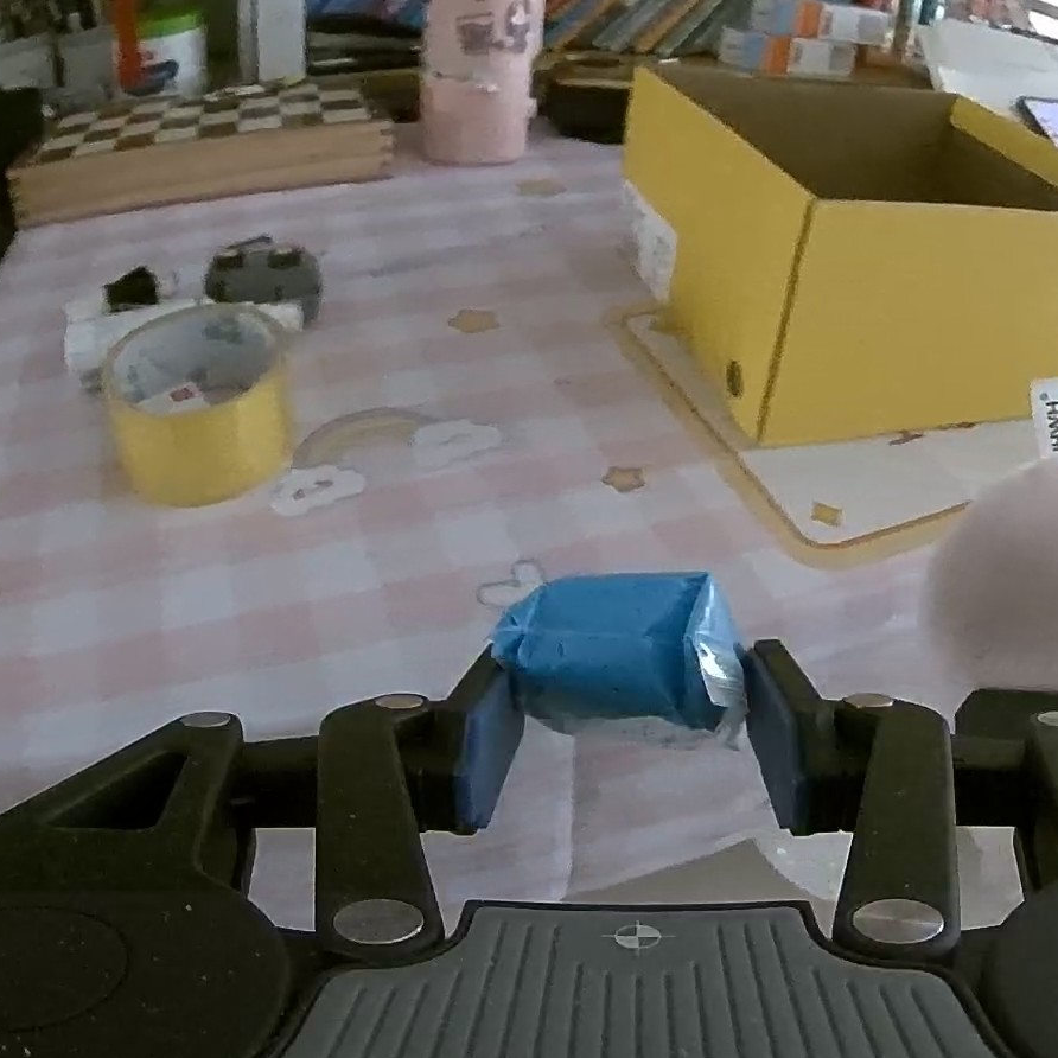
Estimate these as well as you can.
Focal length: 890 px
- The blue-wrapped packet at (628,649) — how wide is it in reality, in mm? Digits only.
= 25
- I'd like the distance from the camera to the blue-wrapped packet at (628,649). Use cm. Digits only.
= 13.0
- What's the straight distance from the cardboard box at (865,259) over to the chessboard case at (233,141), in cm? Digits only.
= 43.6
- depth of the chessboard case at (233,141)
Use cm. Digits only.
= 53.2
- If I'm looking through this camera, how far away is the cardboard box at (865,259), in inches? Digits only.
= 13.3
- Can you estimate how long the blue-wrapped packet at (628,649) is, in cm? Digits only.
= 3.7
